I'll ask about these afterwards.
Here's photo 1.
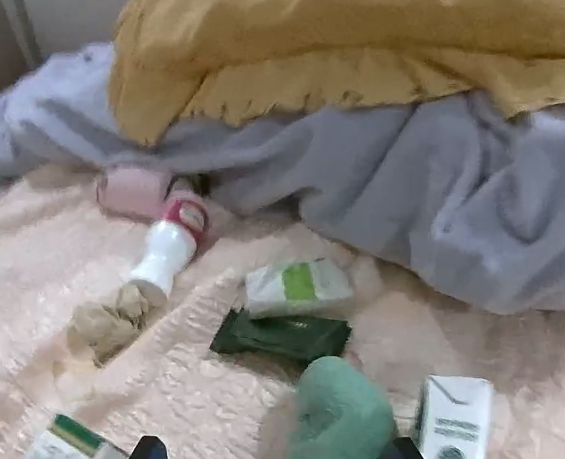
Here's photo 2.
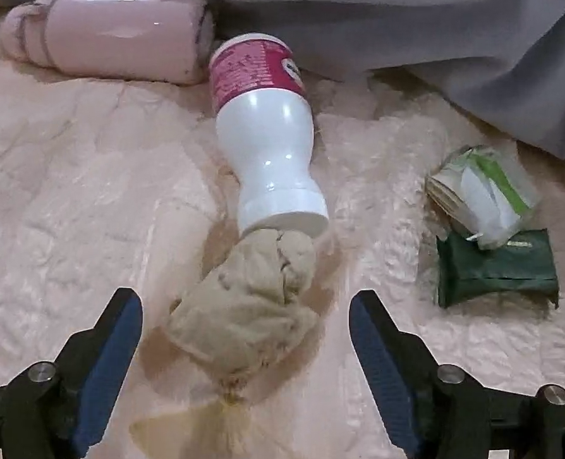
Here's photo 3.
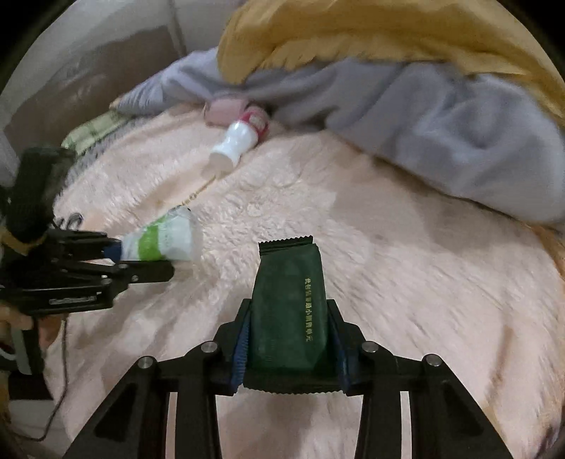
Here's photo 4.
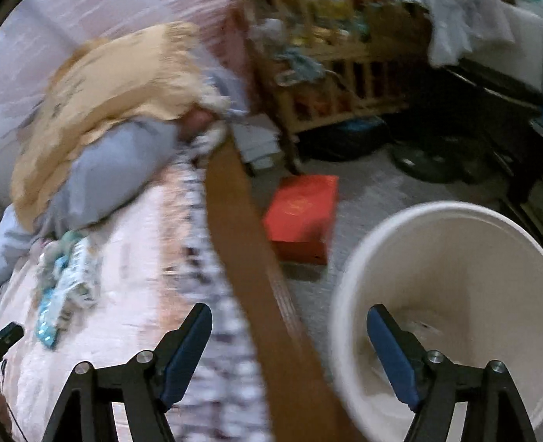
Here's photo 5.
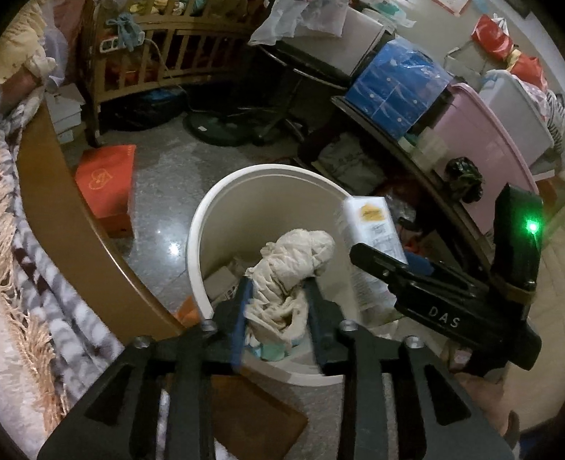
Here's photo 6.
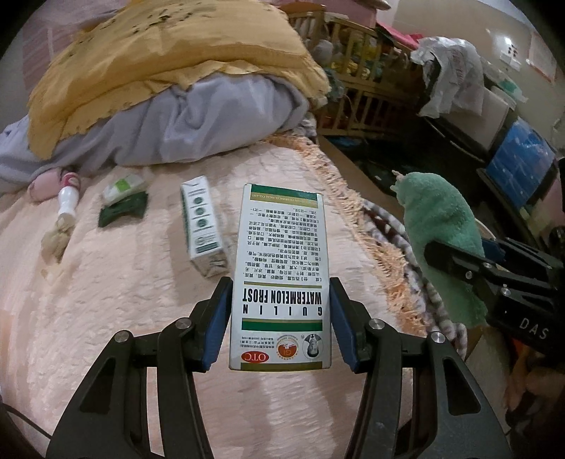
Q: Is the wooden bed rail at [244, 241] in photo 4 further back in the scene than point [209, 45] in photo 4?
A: No.
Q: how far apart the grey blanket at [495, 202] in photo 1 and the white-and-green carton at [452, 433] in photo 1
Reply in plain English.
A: The distance from the grey blanket at [495, 202] in photo 1 to the white-and-green carton at [452, 433] in photo 1 is 13 cm.
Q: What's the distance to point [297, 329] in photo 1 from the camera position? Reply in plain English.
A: Measured from the camera, point [297, 329] in photo 1 is 27 cm away.
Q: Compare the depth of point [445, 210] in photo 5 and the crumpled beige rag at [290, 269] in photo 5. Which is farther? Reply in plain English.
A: Of point [445, 210] in photo 5 and the crumpled beige rag at [290, 269] in photo 5, the more remote from the camera is point [445, 210] in photo 5.
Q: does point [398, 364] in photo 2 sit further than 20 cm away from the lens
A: No.
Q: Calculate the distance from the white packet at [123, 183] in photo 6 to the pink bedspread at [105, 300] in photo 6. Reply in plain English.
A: The vector from the white packet at [123, 183] in photo 6 to the pink bedspread at [105, 300] in photo 6 has a length of 19 cm.
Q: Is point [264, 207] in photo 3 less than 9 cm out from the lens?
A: No.
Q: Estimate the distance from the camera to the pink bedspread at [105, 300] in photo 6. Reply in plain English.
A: The pink bedspread at [105, 300] in photo 6 is at a depth of 20 cm.
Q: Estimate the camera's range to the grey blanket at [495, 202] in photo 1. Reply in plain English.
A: The distance from the camera to the grey blanket at [495, 202] in photo 1 is 21 cm.
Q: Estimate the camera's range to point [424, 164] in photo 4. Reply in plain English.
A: Point [424, 164] in photo 4 is at a depth of 87 cm.
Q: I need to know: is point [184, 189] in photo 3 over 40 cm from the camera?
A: No.
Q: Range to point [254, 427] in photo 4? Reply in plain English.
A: Looking through the camera, point [254, 427] in photo 4 is about 12 cm away.
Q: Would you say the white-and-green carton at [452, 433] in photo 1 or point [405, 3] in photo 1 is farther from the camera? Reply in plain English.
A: In terms of distance to the camera, between the white-and-green carton at [452, 433] in photo 1 and point [405, 3] in photo 1 the larger belongs to point [405, 3] in photo 1.
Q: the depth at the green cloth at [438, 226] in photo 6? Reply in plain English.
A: In camera coordinates, the green cloth at [438, 226] in photo 6 has a depth of 12 cm.
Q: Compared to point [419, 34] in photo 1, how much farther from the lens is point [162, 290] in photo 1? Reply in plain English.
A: Along the optical axis, point [162, 290] in photo 1 lies beyond point [419, 34] in photo 1 by 6 cm.
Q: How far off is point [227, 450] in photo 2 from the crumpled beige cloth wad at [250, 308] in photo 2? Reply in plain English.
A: Straight-line distance, the crumpled beige cloth wad at [250, 308] in photo 2 to point [227, 450] in photo 2: 6 cm.
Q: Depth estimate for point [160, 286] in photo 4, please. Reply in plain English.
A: Along the camera's viewing axis, point [160, 286] in photo 4 is 24 cm out.
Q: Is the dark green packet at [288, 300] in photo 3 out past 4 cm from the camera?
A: Yes.
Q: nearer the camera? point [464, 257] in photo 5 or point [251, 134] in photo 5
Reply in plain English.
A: Between point [464, 257] in photo 5 and point [251, 134] in photo 5, the one closer to the camera is point [464, 257] in photo 5.
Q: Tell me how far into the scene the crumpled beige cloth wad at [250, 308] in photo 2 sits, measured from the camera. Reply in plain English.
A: The depth of the crumpled beige cloth wad at [250, 308] in photo 2 is 13 cm.
